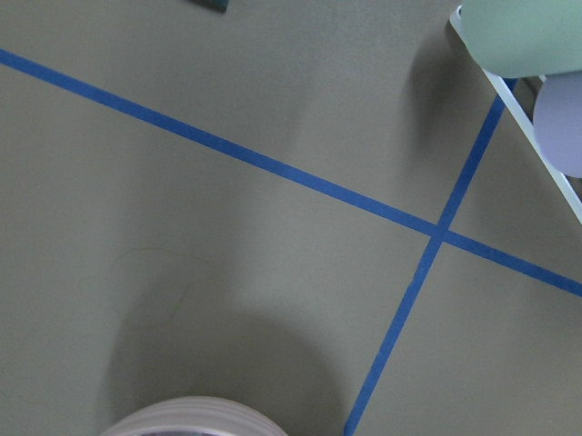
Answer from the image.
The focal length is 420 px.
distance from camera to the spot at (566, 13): 0.191 metres
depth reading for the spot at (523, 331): 0.340 metres
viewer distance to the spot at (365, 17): 0.307 metres
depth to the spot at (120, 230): 0.326 metres
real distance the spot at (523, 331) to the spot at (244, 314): 0.226 metres
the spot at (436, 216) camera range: 0.327 metres
